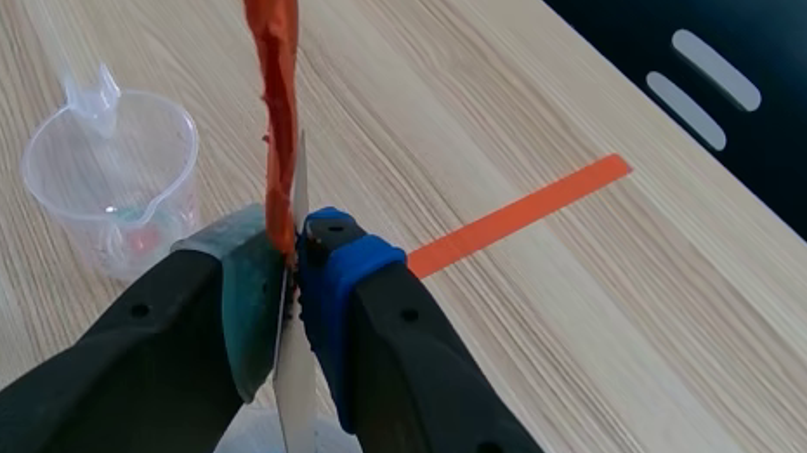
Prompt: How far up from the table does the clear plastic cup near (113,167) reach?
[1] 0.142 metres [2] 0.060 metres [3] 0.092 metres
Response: [3] 0.092 metres

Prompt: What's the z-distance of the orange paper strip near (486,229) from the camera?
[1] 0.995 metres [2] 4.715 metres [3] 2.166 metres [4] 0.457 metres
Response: [4] 0.457 metres

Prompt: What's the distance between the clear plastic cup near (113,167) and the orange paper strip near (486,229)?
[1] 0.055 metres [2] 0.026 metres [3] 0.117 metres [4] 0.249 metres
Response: [4] 0.249 metres

